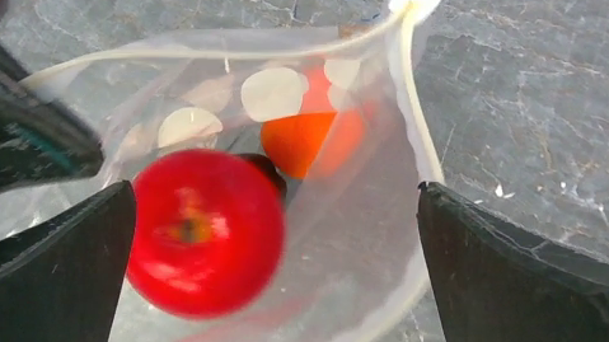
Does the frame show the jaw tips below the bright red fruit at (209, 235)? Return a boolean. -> false
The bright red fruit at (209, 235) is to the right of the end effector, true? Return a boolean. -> false
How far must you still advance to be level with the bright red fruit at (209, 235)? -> around 1.4 cm
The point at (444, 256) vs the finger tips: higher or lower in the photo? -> lower
